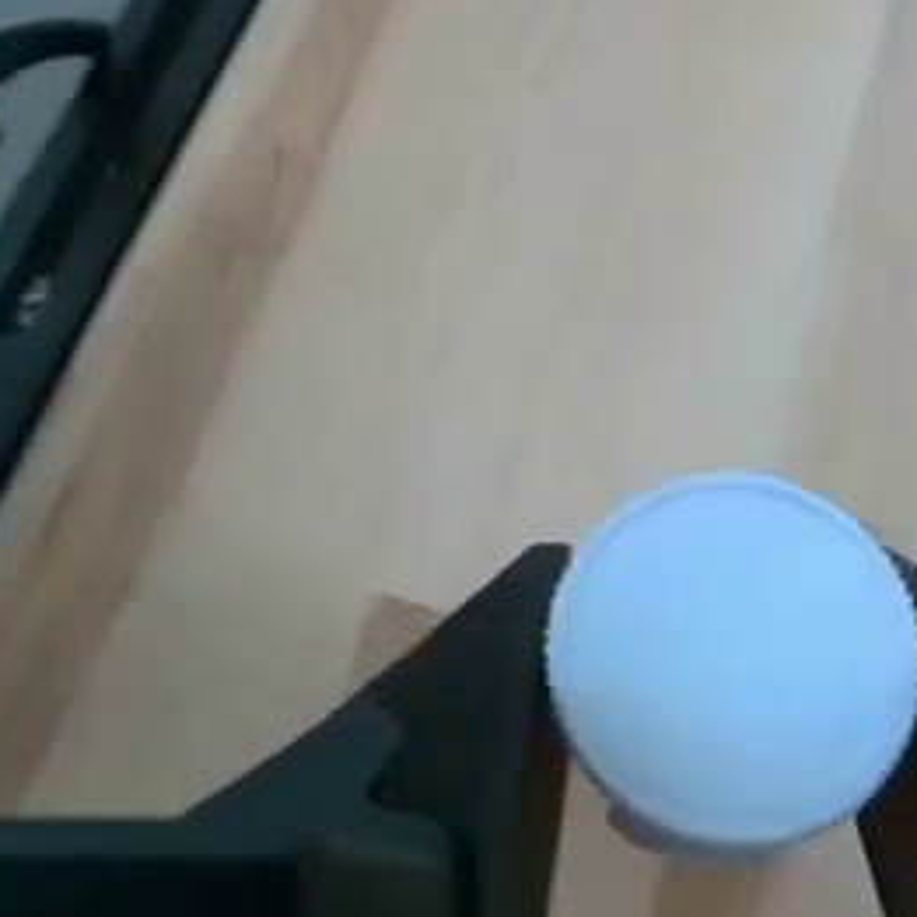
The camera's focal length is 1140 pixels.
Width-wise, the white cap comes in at 26 mm.
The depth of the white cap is 78 mm.
